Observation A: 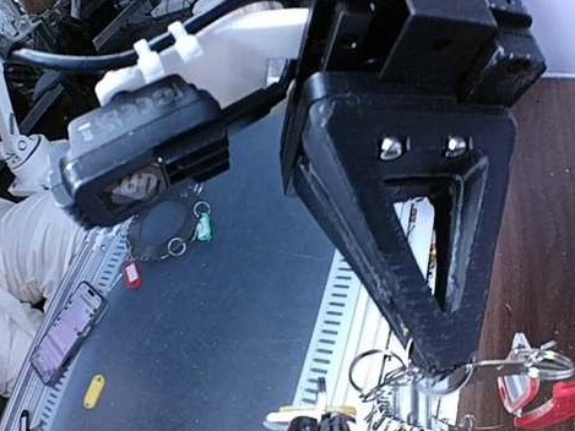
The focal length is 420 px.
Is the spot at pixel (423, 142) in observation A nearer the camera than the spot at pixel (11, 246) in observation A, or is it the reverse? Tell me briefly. The spot at pixel (423, 142) in observation A is closer to the camera.
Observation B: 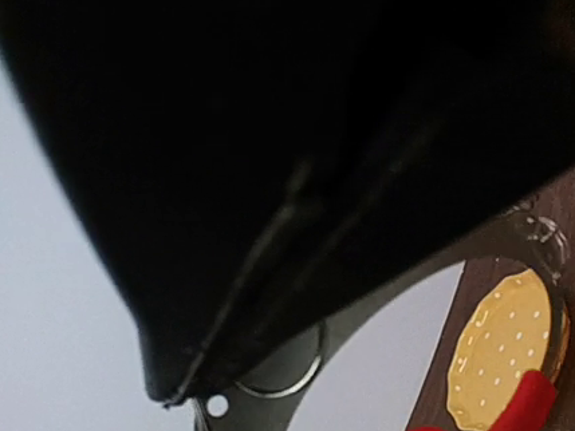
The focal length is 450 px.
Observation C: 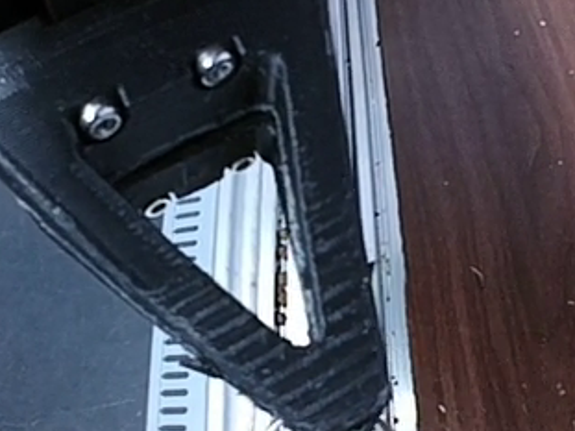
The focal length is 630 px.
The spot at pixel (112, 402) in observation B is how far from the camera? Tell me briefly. Approximately 21.8 inches.
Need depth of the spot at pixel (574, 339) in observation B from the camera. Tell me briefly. 14.3 inches from the camera.
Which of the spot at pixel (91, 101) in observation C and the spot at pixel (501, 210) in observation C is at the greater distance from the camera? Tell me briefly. The spot at pixel (501, 210) in observation C sits farther back.
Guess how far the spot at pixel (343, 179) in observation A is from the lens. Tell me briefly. Depth: 4.2 inches.
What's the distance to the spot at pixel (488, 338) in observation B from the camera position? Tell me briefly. Estimated at 19.5 inches.
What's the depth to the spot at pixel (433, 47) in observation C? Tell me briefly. Roughly 17.1 inches.
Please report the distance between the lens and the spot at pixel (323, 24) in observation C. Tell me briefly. Estimated at 4.1 inches.
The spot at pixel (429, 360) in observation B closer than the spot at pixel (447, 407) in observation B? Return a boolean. false
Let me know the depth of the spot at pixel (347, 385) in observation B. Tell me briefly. 23.9 inches from the camera.
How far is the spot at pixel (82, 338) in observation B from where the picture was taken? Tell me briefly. Roughly 22.6 inches.
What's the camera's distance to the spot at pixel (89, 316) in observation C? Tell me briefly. It's roughly 16.0 inches from the lens.
